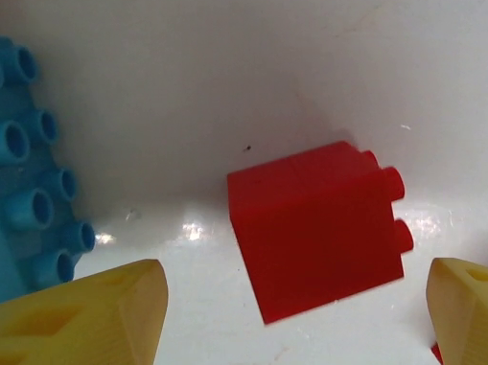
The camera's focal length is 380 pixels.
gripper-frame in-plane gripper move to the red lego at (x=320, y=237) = right by 0.006 m, up by 0.011 m
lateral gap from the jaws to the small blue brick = left by 0.061 m
